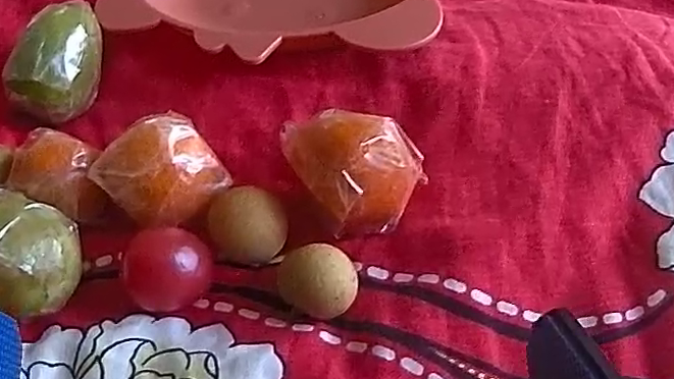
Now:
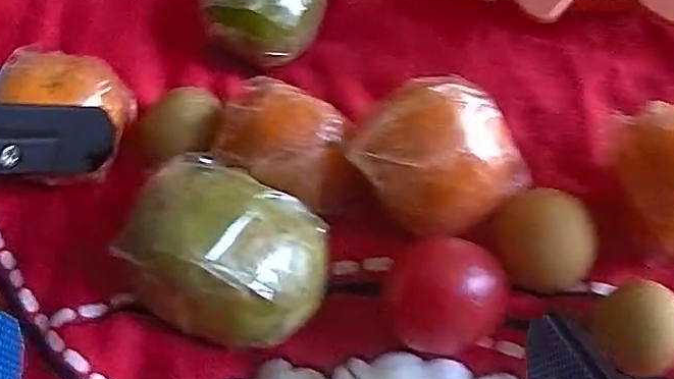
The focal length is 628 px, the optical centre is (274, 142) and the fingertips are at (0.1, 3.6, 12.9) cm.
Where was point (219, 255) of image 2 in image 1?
out of view
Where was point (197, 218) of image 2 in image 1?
out of view
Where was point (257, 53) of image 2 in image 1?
[47, 113]
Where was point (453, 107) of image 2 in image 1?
[160, 132]
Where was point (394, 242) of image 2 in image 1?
[130, 236]
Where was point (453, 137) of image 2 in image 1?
[158, 153]
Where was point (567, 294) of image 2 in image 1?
[269, 265]
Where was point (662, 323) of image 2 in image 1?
[327, 273]
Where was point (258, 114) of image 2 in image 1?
[32, 154]
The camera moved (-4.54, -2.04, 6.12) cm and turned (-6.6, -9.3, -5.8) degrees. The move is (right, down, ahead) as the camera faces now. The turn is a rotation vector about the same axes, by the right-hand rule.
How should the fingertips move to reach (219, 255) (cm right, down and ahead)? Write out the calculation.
Same point in image 1: out of view, so can't triangulate
Depth ≈ 13.2 cm
Right of the camera = (x − centre x) × depth ÷ focal length = (219 − 274) × 13.2 ÷ 628 = -1.2 cm
Down from the camera = (y − centre y) × depth ÷ focal length = (255 − 142) × 13.2 ÷ 628 = 2.4 cm
From the fingertips = (right, down, depth) − fingertips = (-1.2, 2.4, 13.2) − (0.1, 3.6, 12.9) = (-1.3, -1.2, 0.3) cm
Would closing now pinch that exact spot? maybe
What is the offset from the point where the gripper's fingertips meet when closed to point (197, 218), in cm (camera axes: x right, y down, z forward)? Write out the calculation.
Same point in image 1: out of view, so can't triangulate
Depth ≈ 13.9 cm
Right of the camera = (x − centre x) × depth ÷ focal length = (197 − 274) × 13.9 ÷ 628 = -1.7 cm
Down from the camera = (y − centre y) × depth ÷ focal length = (218 − 142) × 13.9 ÷ 628 = 1.7 cm
From the fingertips = (right, down, depth) − fingertips = (-1.7, 1.7, 13.9) − (0.1, 3.6, 12.9) = (-1.8, -1.9, 1.0) cm
Would closing now pinch that exact spot? maybe
